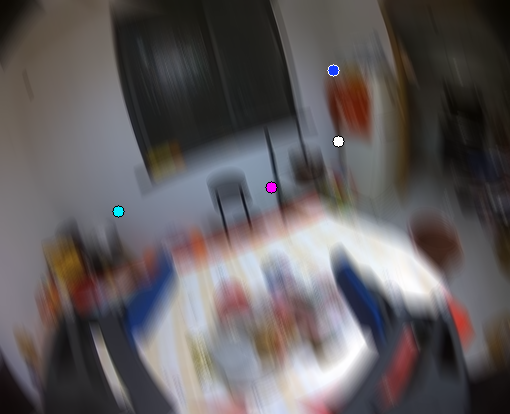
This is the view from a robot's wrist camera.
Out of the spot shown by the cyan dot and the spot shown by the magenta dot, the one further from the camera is the spot shown by the magenta dot.
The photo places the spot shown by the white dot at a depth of 2.0 m.
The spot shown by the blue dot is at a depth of 1.6 m.
